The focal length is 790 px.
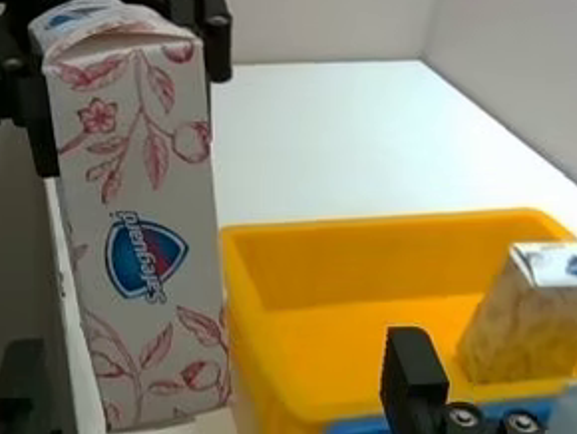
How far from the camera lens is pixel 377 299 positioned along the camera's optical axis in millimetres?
542

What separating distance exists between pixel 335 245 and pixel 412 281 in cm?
6.6

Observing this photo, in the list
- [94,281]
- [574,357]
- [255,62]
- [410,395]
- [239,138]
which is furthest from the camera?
[255,62]

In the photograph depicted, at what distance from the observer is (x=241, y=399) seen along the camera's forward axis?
46.5 cm

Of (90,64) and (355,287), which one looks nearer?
(90,64)

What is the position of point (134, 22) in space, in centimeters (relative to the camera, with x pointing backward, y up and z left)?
(-18.5, 4.6, 3.7)

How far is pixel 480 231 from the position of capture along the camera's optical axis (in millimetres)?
546

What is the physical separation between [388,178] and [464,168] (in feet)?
0.262

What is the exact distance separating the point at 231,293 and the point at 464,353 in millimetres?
154

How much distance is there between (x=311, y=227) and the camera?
51.0 cm

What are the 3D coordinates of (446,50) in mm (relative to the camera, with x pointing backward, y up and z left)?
(-970, 196, -184)

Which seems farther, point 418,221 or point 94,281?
point 418,221

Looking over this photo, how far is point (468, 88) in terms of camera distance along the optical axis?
0.939 metres

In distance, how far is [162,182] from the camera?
19.2cm

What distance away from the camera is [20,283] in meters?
1.051

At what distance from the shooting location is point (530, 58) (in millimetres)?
832

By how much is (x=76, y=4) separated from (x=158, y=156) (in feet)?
0.174

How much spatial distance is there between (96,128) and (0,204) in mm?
860

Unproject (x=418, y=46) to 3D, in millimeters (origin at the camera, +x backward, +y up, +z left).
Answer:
(-1020, 212, -160)

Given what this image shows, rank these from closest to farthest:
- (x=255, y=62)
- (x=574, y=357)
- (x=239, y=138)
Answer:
(x=574, y=357)
(x=239, y=138)
(x=255, y=62)

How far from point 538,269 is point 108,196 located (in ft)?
0.990

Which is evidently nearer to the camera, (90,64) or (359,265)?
(90,64)

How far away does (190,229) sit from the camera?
0.664 ft
